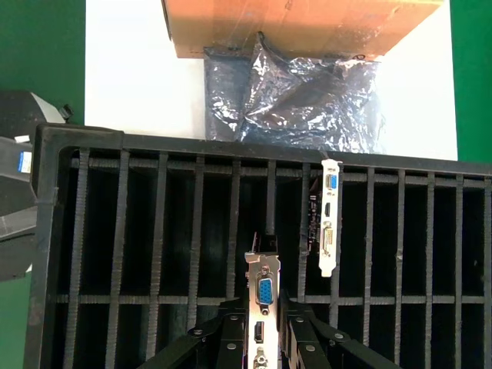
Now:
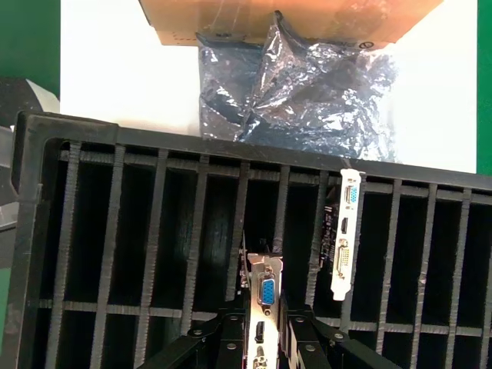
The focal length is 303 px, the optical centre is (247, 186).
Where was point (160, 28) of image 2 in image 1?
[179, 42]
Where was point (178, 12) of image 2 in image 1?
[199, 29]
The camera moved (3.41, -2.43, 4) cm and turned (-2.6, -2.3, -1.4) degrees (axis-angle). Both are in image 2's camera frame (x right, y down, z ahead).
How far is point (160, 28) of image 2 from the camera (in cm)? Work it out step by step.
Match in image 1: (179, 42)
Lens distortion: small
With the camera's turn undone = (179, 42) rotated by (2.6, 2.3, 1.4) degrees = (194, 24)
Shift in x = 194 − 160 = 34 px
Pixels from centre = 194 − 247 = -53 px
Depth = (focal length × move right − pixels from centre × move ahead) ÷ shift = (303 × 3.41 − (-53) × 4) ÷ 34 = (1033.23 − (-212)) ÷ 34 = 1245.23 ÷ 34 = 36.6 cm
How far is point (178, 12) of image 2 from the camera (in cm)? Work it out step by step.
Match in image 1: (199, 29)
Lens distortion: small
With the camera's turn undone = (199, 29) rotated by (2.6, 2.3, 1.4) degrees = (214, 11)
Shift in x = 214 − 178 = 36 px
Pixels from centre = 214 − 247 = -33 px
Depth = (focal length × move right − pixels from centre × move ahead) ÷ shift = (303 × 3.41 − (-33) × 4) ÷ 36 = (1033.23 − (-132)) ÷ 36 = 1165.23 ÷ 36 = 32.4 cm
